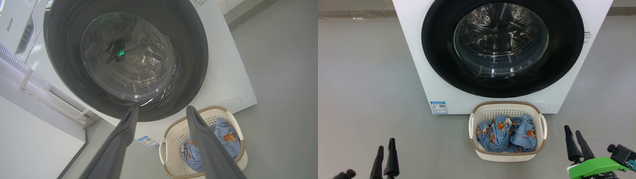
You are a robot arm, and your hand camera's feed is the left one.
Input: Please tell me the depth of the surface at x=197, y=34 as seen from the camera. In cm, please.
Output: 29.5
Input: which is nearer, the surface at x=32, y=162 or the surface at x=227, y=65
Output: surface at x=227, y=65
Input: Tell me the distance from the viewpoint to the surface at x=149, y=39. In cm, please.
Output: 37.0
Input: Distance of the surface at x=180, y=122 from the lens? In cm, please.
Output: 55.8
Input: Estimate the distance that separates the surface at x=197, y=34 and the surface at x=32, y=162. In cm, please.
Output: 202.1
